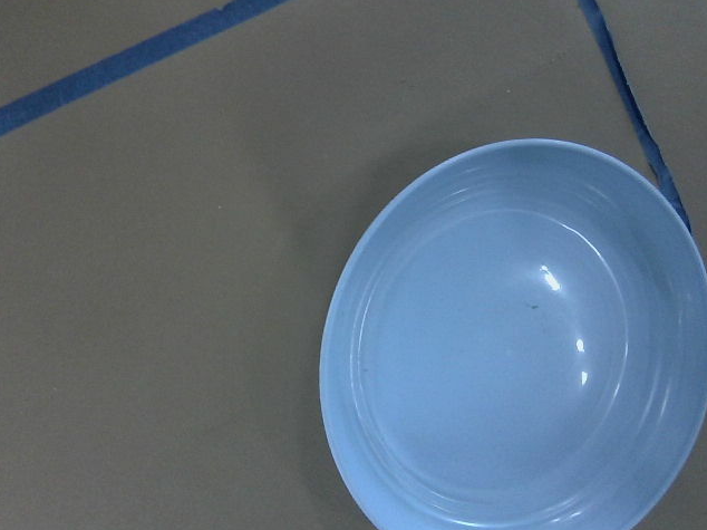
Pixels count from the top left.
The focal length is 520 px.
If you stretched a string from pixel x=22, y=512 straight to pixel x=548, y=449, how long would it be? [mm] Reply in plain English. Answer: Roughly 232 millimetres.
Does pixel x=22, y=512 lie beyond 300 millimetres of the camera? Answer: no
What's the camera's distance to pixel x=173, y=418? [mm] Reply in plain English. Answer: About 219 millimetres.
Give me the range from the camera to pixel x=584, y=257. [mm] Reply in plain English. Answer: 249 millimetres or so.
Checking: how far is pixel x=281, y=223 from my camera right now? [mm] Reply in plain English. Answer: Its depth is about 226 millimetres.
Camera-to-pixel x=690, y=411 range? [mm] Reply in plain English. Answer: Somewhere near 243 millimetres.
How long would a straight line from pixel x=694, y=436 to pixel x=173, y=418 be? [mm] Reply in plain English. Answer: Straight line: 239 millimetres.
